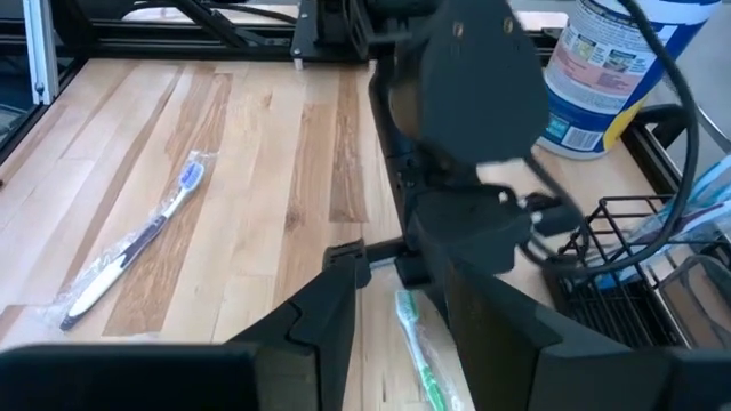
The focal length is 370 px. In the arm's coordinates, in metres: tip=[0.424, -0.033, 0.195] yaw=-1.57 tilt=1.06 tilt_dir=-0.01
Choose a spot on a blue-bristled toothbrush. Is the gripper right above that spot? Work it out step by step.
Blue-bristled toothbrush: at (191, 176)
Going straight down, the gripper lands: below the image
Error right in the image ≈ -0.186 m
Error up in the image ≈ 0.211 m
Image right, in the arm's axes = (cos(yaw), sin(yaw)) = (cos(-1.57), sin(-1.57)) = (0.001, -1.000)
Image up, in the arm's axes = (-sin(yaw), cos(yaw)) = (1.000, 0.001)
Move = error right × image right + error up × image up = -0.186 × (0.001, -1.000) + 0.211 × (1.000, 0.001) = (0.211, 0.186) m
New position = tip + move = (0.424, -0.033) + (0.211, 0.186) = (0.635, 0.153) m
Length of the move = √(0.211² + 0.186²) = 0.281 m
Lined up (within 0.02 m)? 0.281 ≥ 0.02, so no
